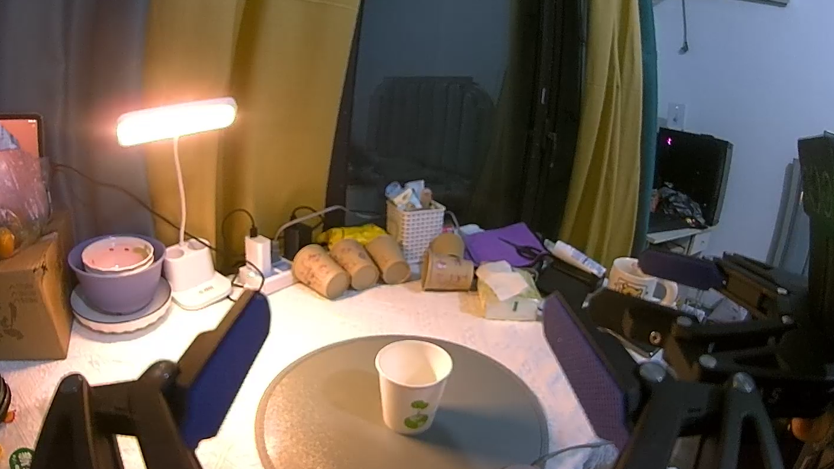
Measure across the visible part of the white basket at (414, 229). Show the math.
Real size ≈ 11.4 cm
Edge pixels: (416, 209), (416, 262)
Size in pixels = 262 - 209 = 53 px
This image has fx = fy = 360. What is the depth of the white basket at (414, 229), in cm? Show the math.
Depth = focal length × real size / size in pixels = 360 × 11.4 / 53 = 77.4 cm
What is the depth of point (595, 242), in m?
1.186
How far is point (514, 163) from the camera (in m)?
1.335
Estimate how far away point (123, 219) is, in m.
0.463
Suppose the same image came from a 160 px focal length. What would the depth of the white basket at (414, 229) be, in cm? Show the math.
Depth = focal length × real size / size in pixels = 160 × 11.4 / 53 = 34.4 cm
